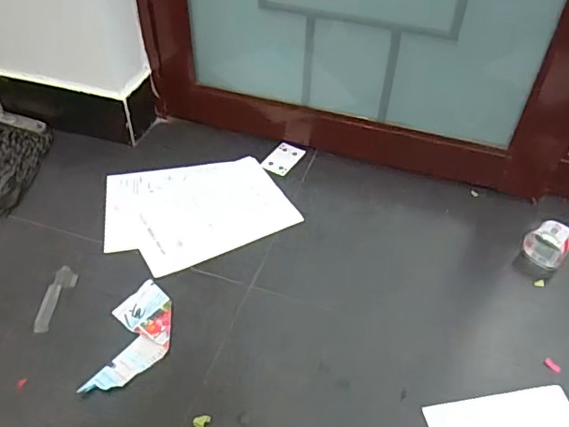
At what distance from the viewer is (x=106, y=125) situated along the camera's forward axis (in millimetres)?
1051

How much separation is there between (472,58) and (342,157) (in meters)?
0.325

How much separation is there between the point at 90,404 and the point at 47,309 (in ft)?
0.599

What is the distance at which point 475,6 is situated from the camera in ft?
2.629

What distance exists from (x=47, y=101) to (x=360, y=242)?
707 mm

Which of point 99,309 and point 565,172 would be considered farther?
point 565,172

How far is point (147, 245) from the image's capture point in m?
0.899

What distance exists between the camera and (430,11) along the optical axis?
836 mm

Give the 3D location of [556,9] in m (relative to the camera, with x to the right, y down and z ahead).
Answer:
(0.400, -0.299, 0.768)

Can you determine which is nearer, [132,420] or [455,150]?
[132,420]

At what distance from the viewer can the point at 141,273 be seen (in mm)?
855

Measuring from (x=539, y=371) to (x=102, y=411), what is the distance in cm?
61.3

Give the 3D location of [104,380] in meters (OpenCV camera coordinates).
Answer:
(-0.250, 0.232, 0.724)

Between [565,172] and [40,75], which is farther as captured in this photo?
[40,75]

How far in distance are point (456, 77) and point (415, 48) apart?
8.3 centimetres

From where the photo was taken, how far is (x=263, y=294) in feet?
2.744

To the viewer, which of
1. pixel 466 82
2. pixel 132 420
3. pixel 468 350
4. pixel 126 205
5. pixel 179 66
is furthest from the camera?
pixel 179 66

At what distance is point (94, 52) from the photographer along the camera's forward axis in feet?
3.209

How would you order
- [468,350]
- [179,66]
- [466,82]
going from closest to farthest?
[468,350]
[466,82]
[179,66]

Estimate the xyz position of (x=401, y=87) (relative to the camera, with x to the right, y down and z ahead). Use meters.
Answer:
(0.209, -0.226, 0.938)

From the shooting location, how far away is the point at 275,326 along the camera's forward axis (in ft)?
2.613

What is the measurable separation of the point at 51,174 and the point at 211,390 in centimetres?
57.0

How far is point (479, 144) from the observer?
0.938 metres
